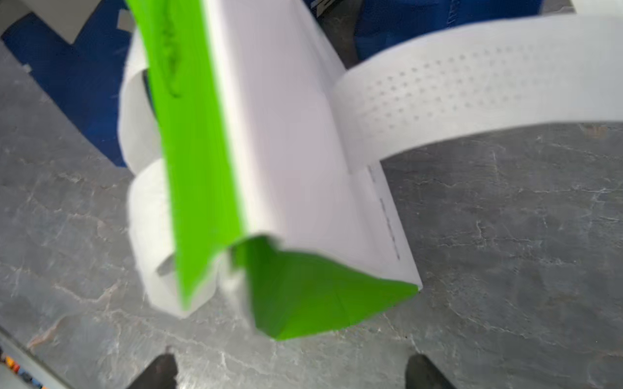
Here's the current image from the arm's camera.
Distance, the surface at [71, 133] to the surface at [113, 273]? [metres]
0.189 m

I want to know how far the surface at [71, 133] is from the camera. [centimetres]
39.4 cm

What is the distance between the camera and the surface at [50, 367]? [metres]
0.306 m

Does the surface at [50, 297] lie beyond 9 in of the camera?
yes

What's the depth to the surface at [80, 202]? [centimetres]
36.0 cm

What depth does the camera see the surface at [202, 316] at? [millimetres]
304 mm

